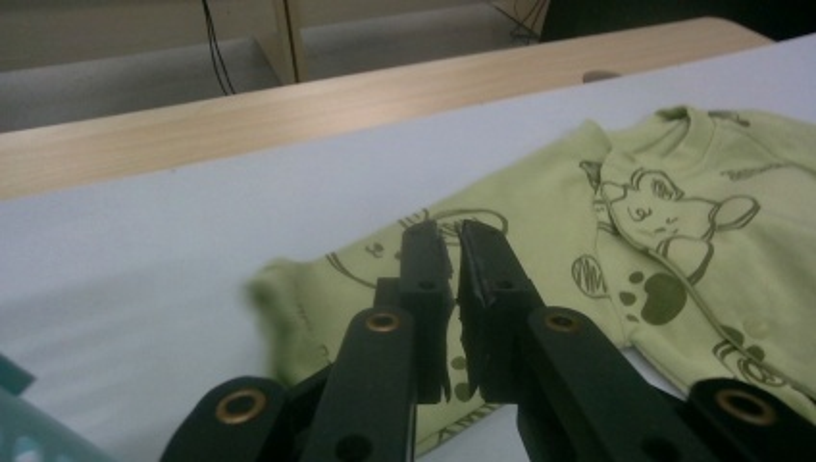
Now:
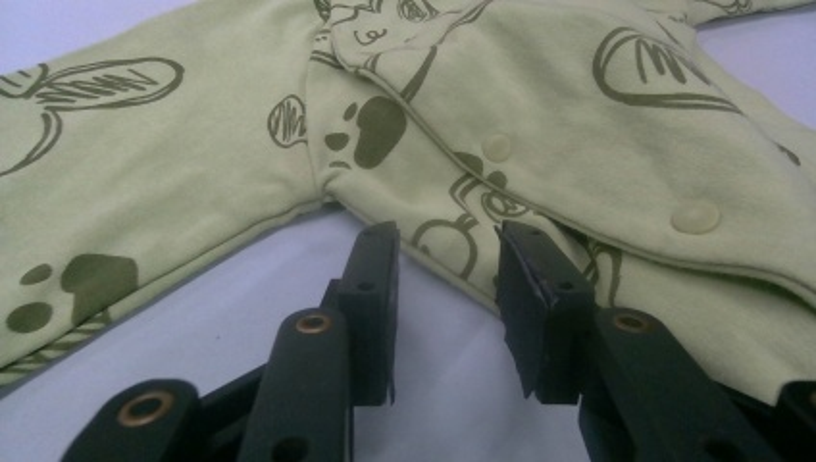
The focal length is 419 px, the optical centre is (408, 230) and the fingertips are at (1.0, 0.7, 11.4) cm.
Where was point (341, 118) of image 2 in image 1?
[627, 280]
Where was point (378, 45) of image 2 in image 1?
[647, 223]
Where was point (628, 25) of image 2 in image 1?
out of view
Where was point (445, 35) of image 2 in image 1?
[712, 231]
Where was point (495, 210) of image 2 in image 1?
[752, 375]
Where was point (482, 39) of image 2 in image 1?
[751, 245]
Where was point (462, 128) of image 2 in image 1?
[730, 308]
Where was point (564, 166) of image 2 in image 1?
out of view
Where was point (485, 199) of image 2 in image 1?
[742, 363]
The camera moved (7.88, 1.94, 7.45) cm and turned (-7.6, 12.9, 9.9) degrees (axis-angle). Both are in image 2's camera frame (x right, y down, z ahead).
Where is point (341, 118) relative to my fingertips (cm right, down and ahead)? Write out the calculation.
Same point in image 1: (627, 280)
Lens distortion: small
Corrected for the turn = (627, 280) rotated by (7.6, -12.9, -9.9) degrees = (518, 195)
Shift in x = 518 − 341 = 177 px
Pixels from centre = 518 − 408 = 110 px
Depth = (focal length × move right − pixels from centre × move ahead) ÷ shift = (419 × 7.88 − 110 × 7.45) ÷ 177 = (3301.72 − 819.5) ÷ 177 = 2482.22 ÷ 177 = 14.0 cm
Right of the camera = (x − centre x) × depth ÷ focal length = (341 − 408) × 14.0 ÷ 419 = -2.2 cm
Down from the camera = (y − centre y) × depth ÷ focal length = (118 − 230) × 14.0 ÷ 419 = -3.7 cm
From the fingertips = (right, down, depth) − fingertips = (-2.2, -3.7, 14.0) − (1.0, 0.7, 11.4) = (-3.2, -4.4, 2.6) cm
If I closed now, would that point be between the fingertips? no
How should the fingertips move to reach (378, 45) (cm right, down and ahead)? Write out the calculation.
Same point in image 1: (647, 223)
Lens distortion: small
Corrected for the turn = (647, 223) rotated by (7.6, -12.9, -9.9) degrees = (529, 140)
Shift in x = 529 − 378 = 151 px
Pixels from centre = 529 − 408 = 121 px
Depth = (focal length × move right − pixels from centre × move ahead) ÷ shift = (419 × 7.88 − 121 × 7.45) ÷ 151 = (3301.72 − 901.45) ÷ 151 = 2400.27 ÷ 151 = 15.9 cm
Right of the camera = (x − centre x) × depth ÷ focal length = (378 − 408) × 15.9 ÷ 419 = -1.1 cm
Down from the camera = (y − centre y) × depth ÷ focal length = (45 − 230) × 15.9 ÷ 419 = -7.0 cm
From the fingertips = (right, down, depth) − fingertips = (-1.1, -7.0, 15.9) − (1.0, 0.7, 11.4) = (-2.1, -7.7, 4.5) cm
If I closed now, would that point be between the fingertips? no
